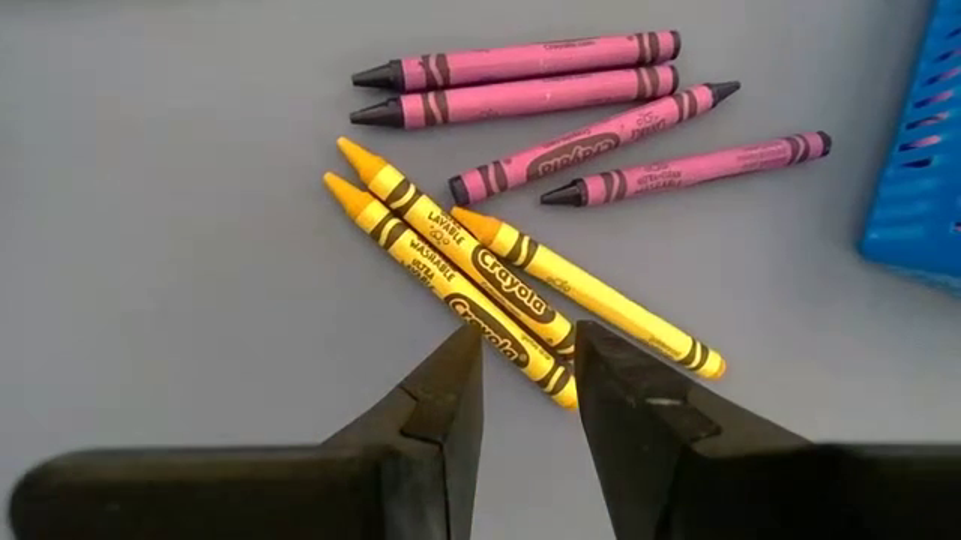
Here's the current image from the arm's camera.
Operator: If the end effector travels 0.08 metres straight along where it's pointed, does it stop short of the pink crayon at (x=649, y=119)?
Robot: no
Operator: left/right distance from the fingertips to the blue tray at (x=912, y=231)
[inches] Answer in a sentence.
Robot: In the left-right direction, the blue tray at (x=912, y=231) is displaced from the claw by 4 inches to the right.
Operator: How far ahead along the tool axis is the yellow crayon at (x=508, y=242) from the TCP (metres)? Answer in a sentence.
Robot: Along the gripper's pointing direction, the yellow crayon at (x=508, y=242) lies ahead of the fingertips by 0.03 metres.
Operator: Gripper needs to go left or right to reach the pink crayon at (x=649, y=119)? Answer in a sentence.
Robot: To line up with the pink crayon at (x=649, y=119), the gripper must shift right.
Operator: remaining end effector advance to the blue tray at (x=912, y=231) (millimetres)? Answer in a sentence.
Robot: The along-axis distance from the fingertips to the blue tray at (x=912, y=231) works out to 37 millimetres.
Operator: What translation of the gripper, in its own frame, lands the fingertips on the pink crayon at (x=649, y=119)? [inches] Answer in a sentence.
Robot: The TCP reaches the pink crayon at (x=649, y=119) after a tool-frame translation of 2 inches to the right, 2 inches up and 2 inches forward.
